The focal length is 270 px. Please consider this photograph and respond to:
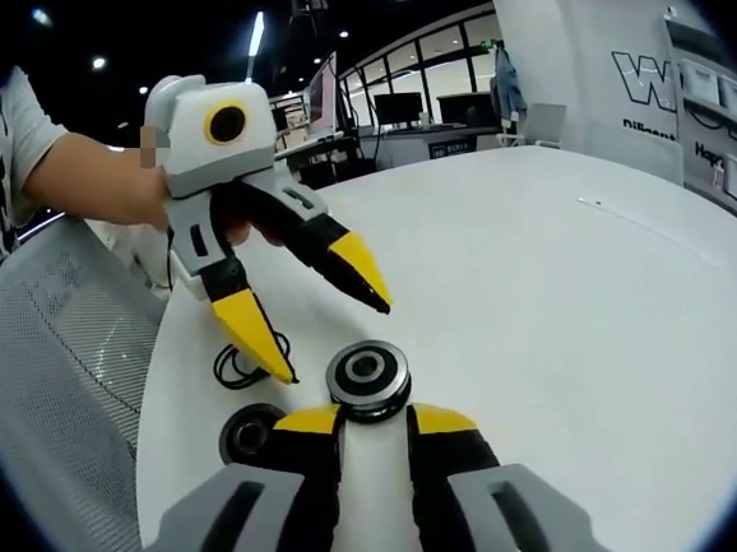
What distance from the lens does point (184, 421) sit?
12.7 cm

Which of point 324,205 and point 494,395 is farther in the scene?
point 324,205

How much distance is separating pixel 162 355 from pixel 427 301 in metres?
0.241

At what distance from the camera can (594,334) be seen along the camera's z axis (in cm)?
12.5

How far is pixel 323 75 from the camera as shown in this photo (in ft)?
2.056

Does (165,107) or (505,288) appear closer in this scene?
(165,107)

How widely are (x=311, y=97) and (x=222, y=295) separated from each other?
2.996 ft

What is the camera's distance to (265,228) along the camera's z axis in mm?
174

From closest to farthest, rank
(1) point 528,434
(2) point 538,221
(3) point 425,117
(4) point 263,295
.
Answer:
(1) point 528,434, (4) point 263,295, (2) point 538,221, (3) point 425,117

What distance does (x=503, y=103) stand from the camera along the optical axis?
1.682 metres

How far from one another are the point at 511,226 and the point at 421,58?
13.530 feet

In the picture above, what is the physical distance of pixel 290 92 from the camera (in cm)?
416.4

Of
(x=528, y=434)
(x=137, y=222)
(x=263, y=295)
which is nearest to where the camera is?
(x=528, y=434)

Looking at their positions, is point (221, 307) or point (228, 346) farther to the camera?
point (228, 346)

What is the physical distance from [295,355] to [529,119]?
2445 millimetres

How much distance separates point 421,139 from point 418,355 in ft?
6.596

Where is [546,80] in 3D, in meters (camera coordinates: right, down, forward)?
(1.455, -1.599, 1.404)

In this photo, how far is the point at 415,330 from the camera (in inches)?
6.66

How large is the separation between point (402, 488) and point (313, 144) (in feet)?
2.308

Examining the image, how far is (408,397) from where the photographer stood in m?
0.125

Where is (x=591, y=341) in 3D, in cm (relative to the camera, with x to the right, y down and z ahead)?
(13.9, 4.0, 12.2)

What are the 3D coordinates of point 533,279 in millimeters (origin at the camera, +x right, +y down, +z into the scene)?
(130, 3, 186)

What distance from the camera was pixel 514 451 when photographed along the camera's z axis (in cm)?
8.8
